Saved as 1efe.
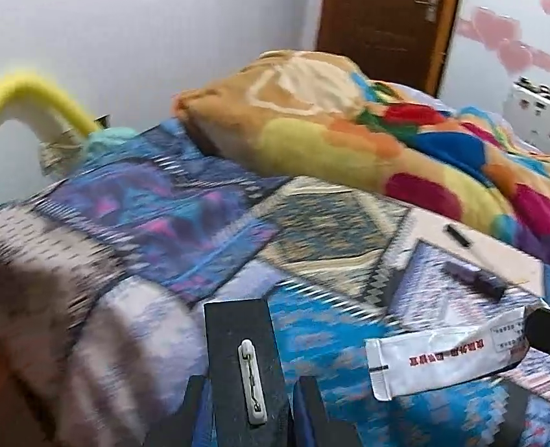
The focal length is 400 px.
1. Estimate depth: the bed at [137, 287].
It's 13.0 inches away.
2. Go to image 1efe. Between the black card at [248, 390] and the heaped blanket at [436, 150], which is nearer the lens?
It's the black card.
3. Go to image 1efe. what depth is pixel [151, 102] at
Looks like 61.0 inches.
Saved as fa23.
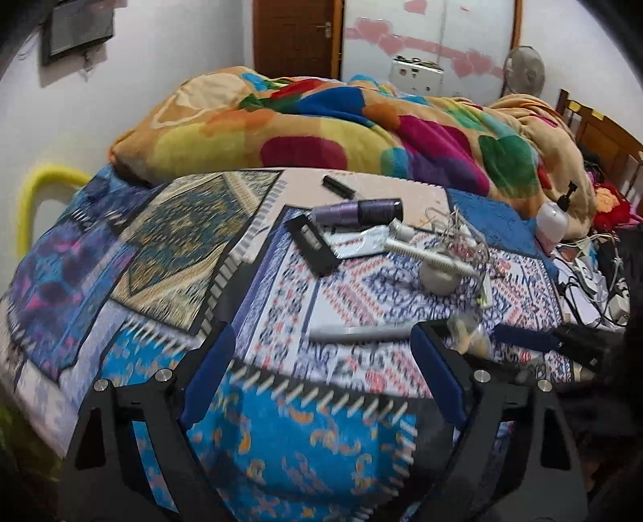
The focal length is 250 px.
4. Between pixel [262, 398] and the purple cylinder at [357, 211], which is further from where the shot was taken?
The purple cylinder at [357, 211] is farther.
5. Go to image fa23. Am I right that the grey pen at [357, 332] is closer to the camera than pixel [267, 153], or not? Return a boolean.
True
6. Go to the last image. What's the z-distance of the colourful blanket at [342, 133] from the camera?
Approximately 14.1 inches.
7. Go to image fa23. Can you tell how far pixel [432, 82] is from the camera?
Around 47.6 inches.
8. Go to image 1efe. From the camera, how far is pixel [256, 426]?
Roughly 4.3 inches.
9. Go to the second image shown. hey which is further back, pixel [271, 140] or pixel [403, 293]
It would be pixel [271, 140].
